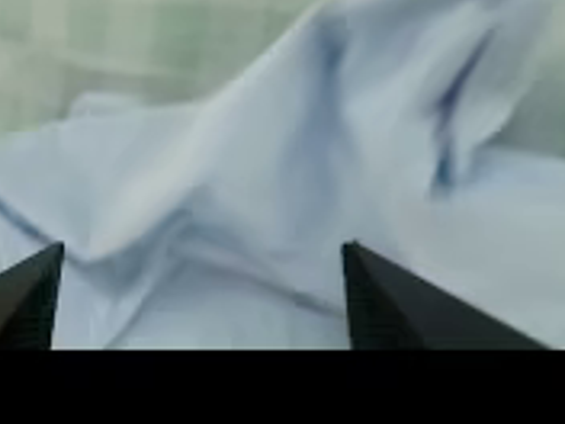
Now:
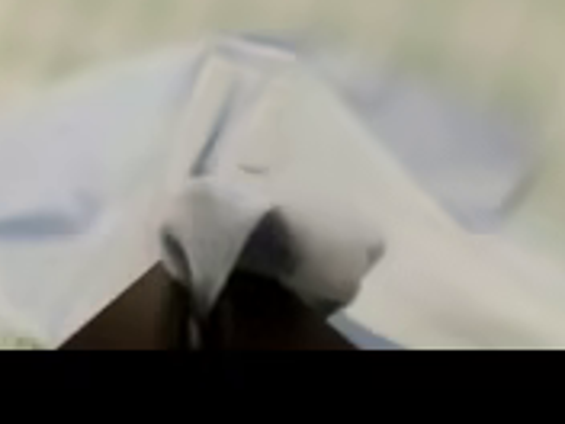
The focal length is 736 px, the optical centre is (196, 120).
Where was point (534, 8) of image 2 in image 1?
out of view
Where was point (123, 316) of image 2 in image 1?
on the gripper
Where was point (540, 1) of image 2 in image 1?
out of view
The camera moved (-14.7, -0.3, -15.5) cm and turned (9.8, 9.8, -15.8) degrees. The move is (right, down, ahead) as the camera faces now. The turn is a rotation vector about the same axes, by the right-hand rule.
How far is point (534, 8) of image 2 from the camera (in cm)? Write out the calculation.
Match in image 1: out of view, so can't triangulate
Estimated depth ≈ 50.3 cm
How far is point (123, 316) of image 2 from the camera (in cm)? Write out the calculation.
Match in image 1: it moves with the camera, so can't triangulate
Estimated depth ≈ 14.5 cm
